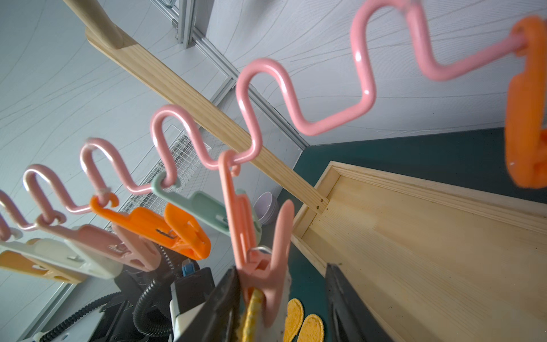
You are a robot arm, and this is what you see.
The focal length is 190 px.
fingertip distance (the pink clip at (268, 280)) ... 1.7cm
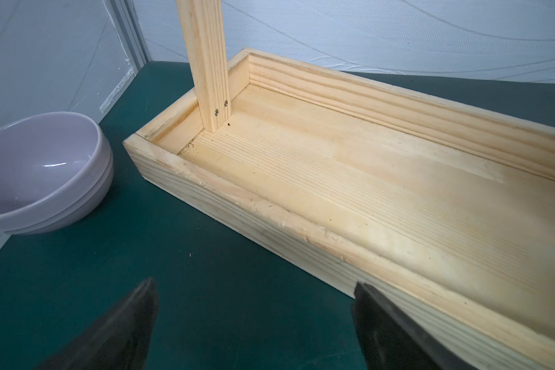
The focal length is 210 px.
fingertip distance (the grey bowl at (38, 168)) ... 26.7cm
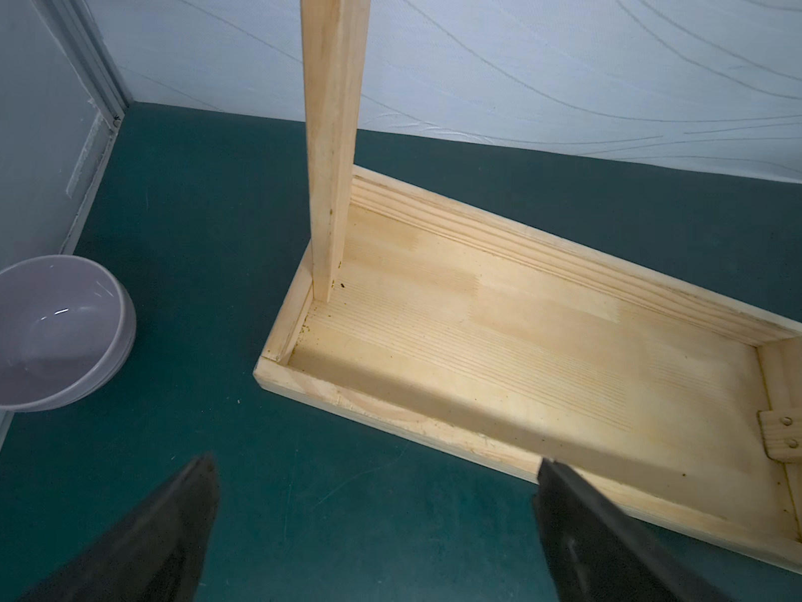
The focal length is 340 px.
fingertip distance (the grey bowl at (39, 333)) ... 35.7cm
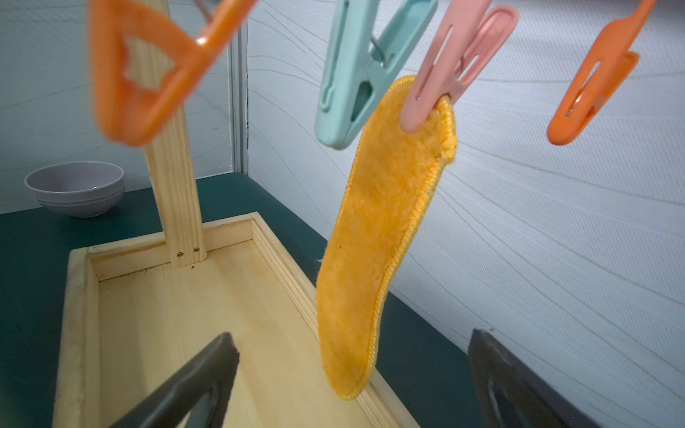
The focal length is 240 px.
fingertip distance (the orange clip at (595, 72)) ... 17.9cm
